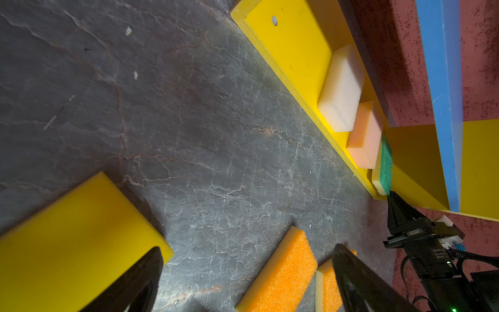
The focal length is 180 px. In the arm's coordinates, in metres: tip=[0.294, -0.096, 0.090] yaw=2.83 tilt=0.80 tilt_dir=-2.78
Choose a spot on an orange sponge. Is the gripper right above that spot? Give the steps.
Orange sponge: at (278, 288)
Where the gripper would land: (188, 215)
Gap right in the picture ≈ 0.097 m
Gap up in the picture ≈ -0.095 m
Picture right, in the arm's axes = (cos(yaw), sin(yaw)) = (cos(2.83), sin(2.83)) = (-0.952, 0.307)
Picture up, in the arm's axes = (-sin(yaw), cos(yaw)) = (-0.307, -0.952)
Move = gap right * picture right + gap up * picture up = 0.097 * (-0.952, 0.307) + (-0.095) * (-0.307, -0.952) = (-0.063, 0.120) m
Goal = tip + move = (0.294, -0.096) + (-0.063, 0.120) = (0.231, 0.024) m
Length of the move = sqrt((-0.063)^2 + 0.120^2) = 0.136 m
Lined up (within 0.02 m)? 0.136 >= 0.02, so no
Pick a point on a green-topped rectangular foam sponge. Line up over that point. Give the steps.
Green-topped rectangular foam sponge: at (382, 171)
Where the gripper would land: (188, 215)
Gap right in the picture ≈ 0.412 m
Gap up in the picture ≈ 0.015 m
Picture right, in the arm's axes = (cos(yaw), sin(yaw)) = (cos(2.83), sin(2.83)) = (-0.952, 0.307)
Picture up, in the arm's axes = (-sin(yaw), cos(yaw)) = (-0.307, -0.952)
Move = gap right * picture right + gap up * picture up = 0.412 * (-0.952, 0.307) + 0.015 * (-0.307, -0.952) = (-0.397, 0.112) m
Goal = tip + move = (0.294, -0.096) + (-0.397, 0.112) = (-0.103, 0.016) m
Length of the move = sqrt((-0.397)^2 + 0.112^2) = 0.412 m
Lined up before the move (within 0.02 m)? 0.412 >= 0.02, so no
